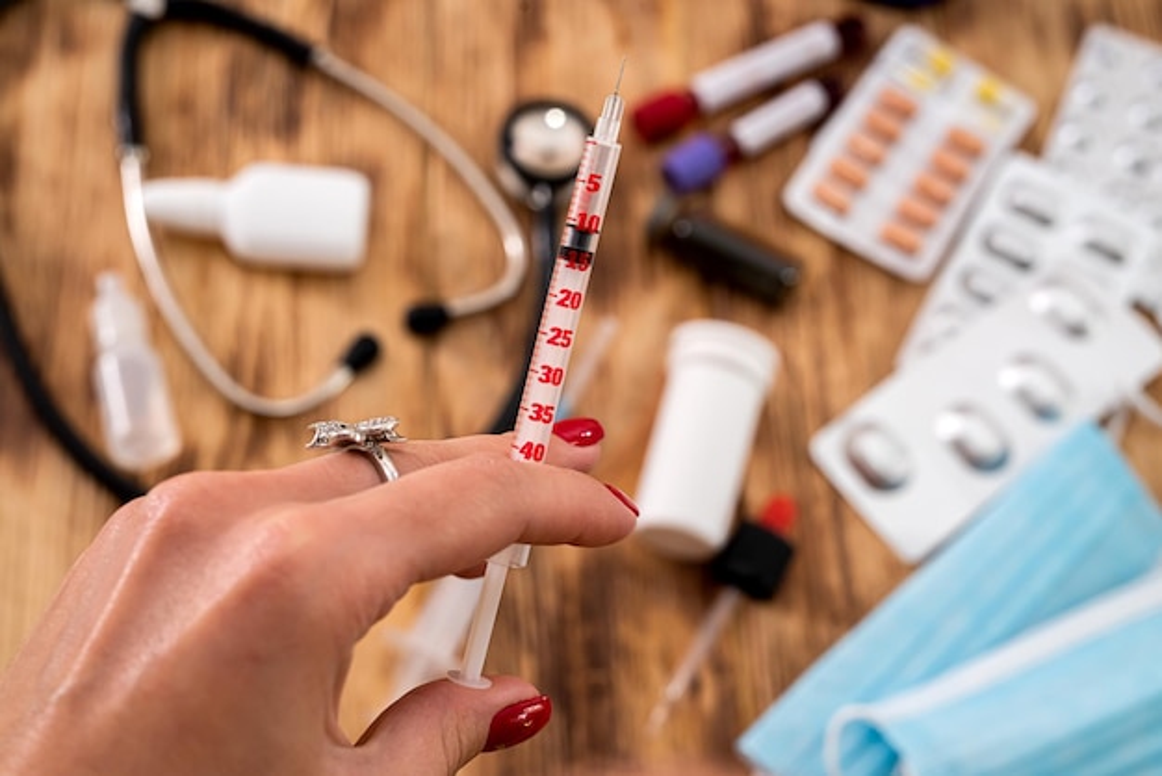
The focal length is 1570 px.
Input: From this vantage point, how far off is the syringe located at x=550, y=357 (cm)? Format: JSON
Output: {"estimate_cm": 39.1}
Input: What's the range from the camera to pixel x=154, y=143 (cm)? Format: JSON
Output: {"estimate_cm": 55.5}
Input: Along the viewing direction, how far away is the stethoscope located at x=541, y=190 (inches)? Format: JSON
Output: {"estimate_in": 21.5}
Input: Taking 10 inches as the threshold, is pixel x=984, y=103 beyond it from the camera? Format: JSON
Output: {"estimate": true}
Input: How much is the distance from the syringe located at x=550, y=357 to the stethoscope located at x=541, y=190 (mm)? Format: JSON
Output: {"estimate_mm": 167}
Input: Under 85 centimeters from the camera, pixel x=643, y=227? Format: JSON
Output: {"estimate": true}
